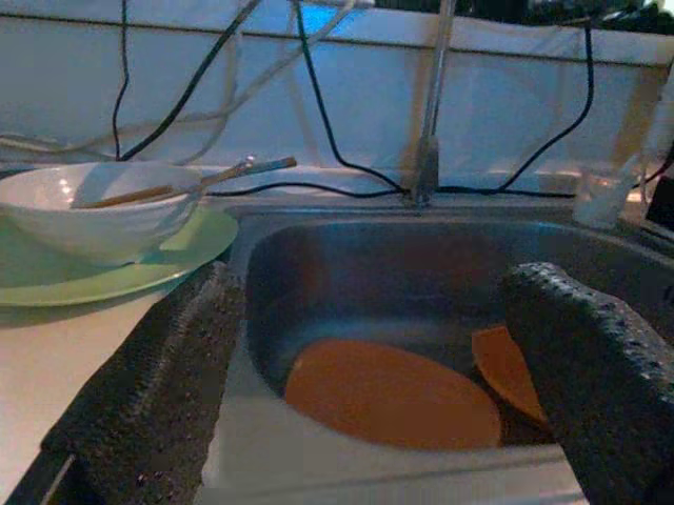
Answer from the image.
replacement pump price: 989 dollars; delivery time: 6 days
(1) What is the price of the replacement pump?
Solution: The replacement pump costs 989 dollars.
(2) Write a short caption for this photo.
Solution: Kitchen sink with dishes beside it
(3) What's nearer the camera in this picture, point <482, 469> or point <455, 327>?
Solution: point <482, 469>
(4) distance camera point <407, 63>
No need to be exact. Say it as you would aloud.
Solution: fifty-four centimetres
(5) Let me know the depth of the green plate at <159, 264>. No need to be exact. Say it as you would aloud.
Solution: thirty-six centimetres
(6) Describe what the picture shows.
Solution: A metal sink holds two orange-brown items, with a white bowl on a green plate to its left, cables along the wall behind, and two dark textured gripper fingers in front.
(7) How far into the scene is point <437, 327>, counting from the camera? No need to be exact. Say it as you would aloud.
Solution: fifty-nine centimetres
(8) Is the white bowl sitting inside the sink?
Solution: No, the white bowl is on the left, outside the sink.
